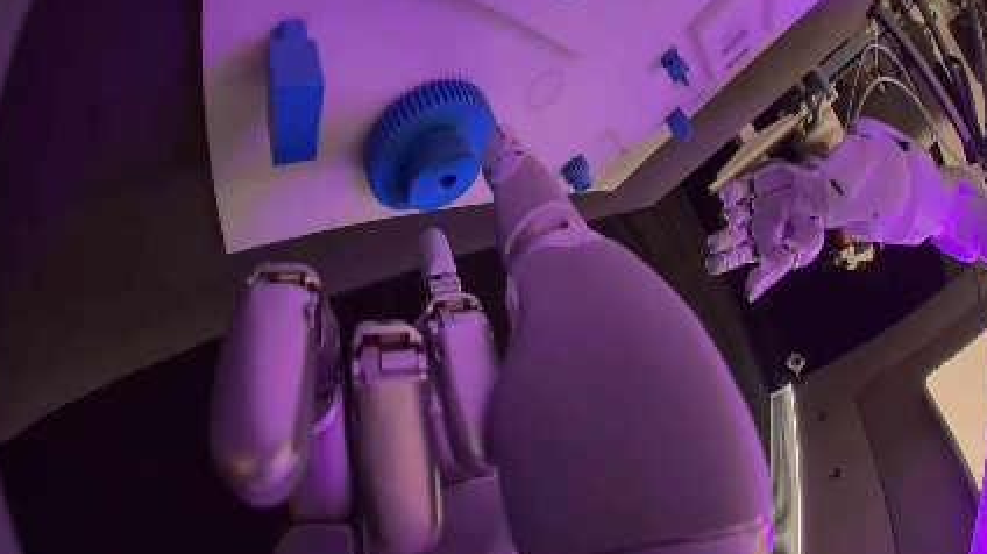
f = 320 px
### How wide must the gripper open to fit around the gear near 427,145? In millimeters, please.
Somewhere near 56 mm.

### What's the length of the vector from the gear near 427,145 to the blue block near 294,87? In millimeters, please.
About 65 mm.

